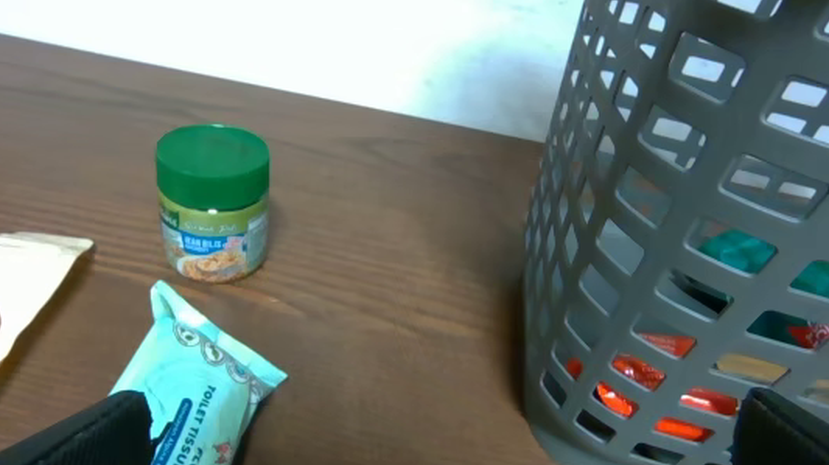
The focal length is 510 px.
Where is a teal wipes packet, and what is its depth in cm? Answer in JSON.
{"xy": [204, 380], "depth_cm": 22.4}
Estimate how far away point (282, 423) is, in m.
0.264
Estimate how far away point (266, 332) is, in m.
0.310
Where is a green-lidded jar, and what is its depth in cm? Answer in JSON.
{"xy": [212, 156], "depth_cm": 29.7}
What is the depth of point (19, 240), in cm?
29.2
